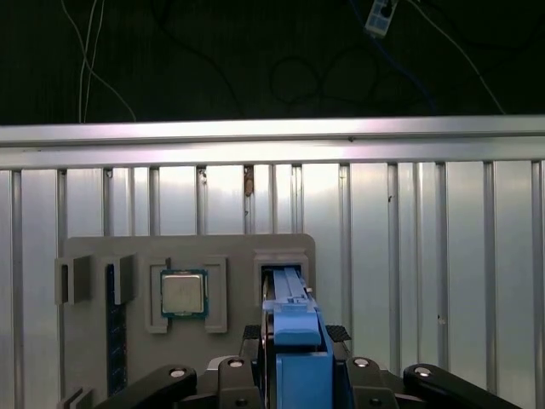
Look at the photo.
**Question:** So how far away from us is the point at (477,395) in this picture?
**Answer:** roughly 98 millimetres

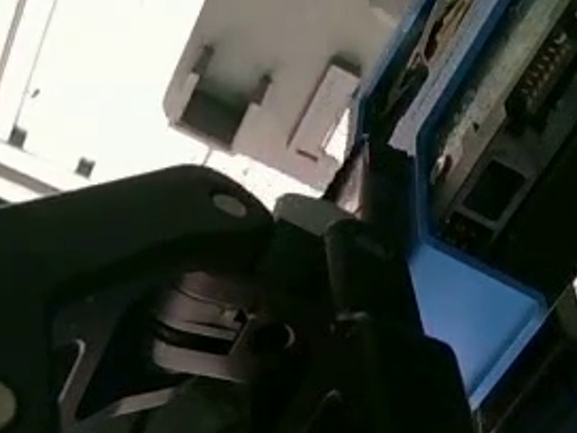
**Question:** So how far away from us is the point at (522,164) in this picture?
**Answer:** roughly 122 millimetres

